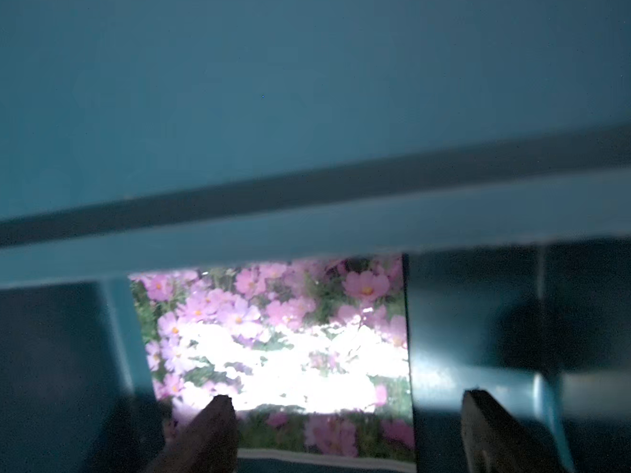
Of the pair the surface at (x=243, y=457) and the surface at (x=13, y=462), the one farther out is the surface at (x=243, y=457).
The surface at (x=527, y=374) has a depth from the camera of 10.0 cm.
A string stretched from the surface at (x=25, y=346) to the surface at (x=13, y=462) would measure 3.4 cm.
